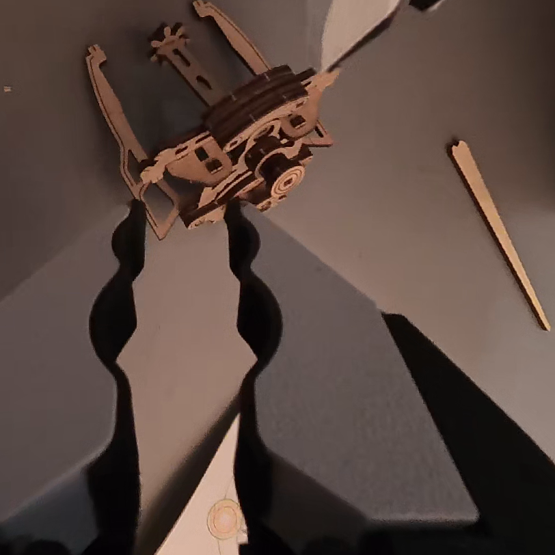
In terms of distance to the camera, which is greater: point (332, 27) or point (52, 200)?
point (52, 200)
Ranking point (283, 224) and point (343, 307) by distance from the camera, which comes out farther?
point (283, 224)
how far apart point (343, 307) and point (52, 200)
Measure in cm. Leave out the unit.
14.0
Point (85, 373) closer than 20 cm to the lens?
yes
